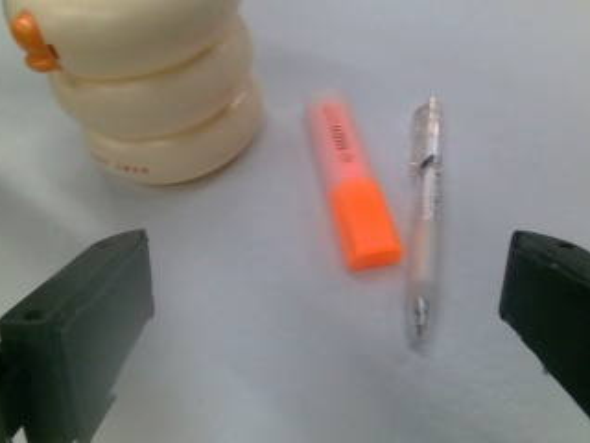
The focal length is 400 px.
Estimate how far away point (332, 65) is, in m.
0.27
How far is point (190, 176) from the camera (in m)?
0.21
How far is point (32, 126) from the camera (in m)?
0.27
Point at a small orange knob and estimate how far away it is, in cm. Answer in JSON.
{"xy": [32, 41], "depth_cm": 14.9}
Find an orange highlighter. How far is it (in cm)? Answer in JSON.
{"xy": [354, 194], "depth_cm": 18.2}
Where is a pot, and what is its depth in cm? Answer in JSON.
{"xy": [150, 87], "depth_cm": 16.9}
